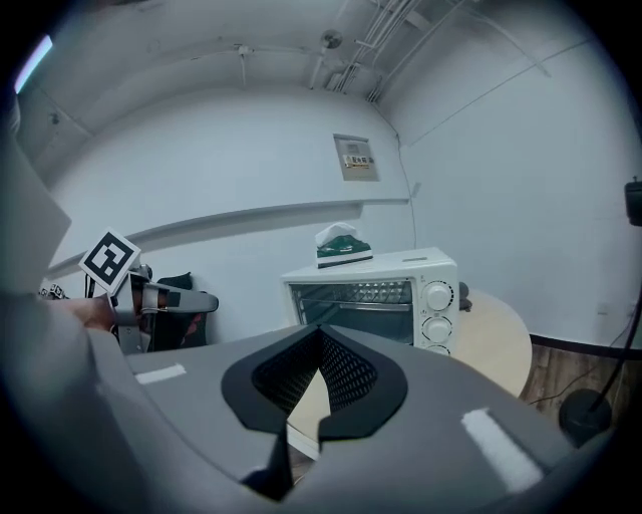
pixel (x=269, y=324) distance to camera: 1.199 metres
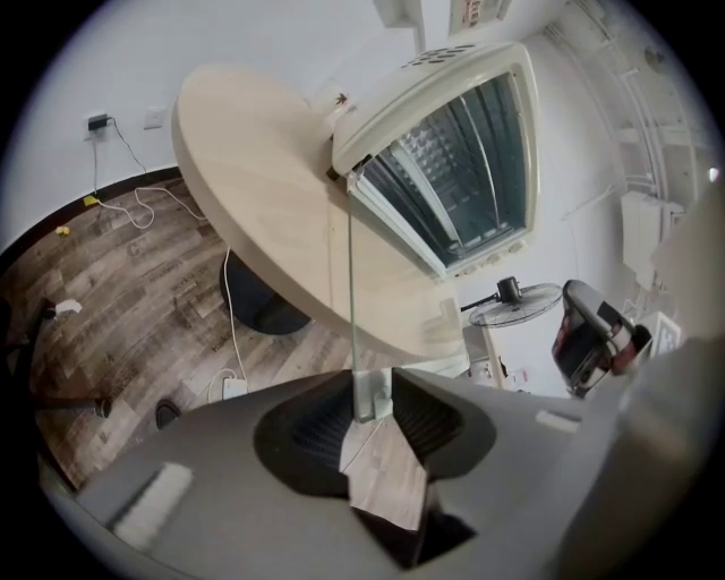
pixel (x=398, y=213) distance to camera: 0.244 metres
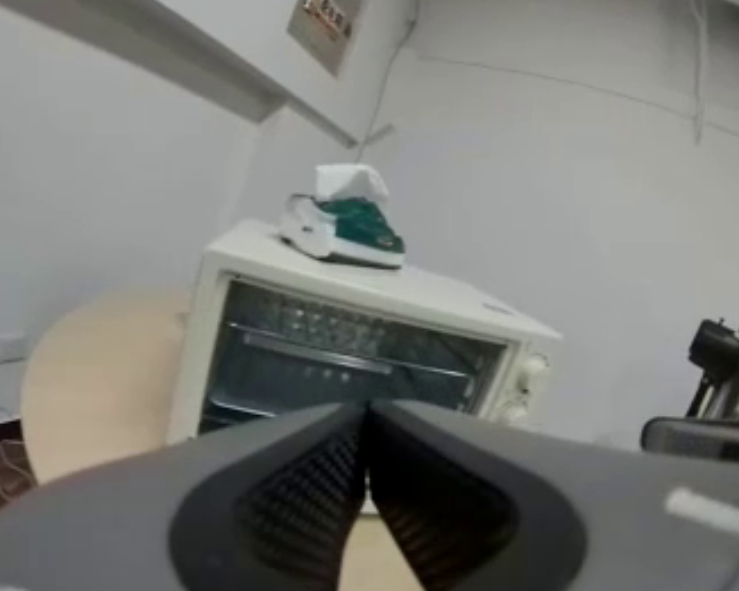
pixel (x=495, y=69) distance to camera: 1.570 metres
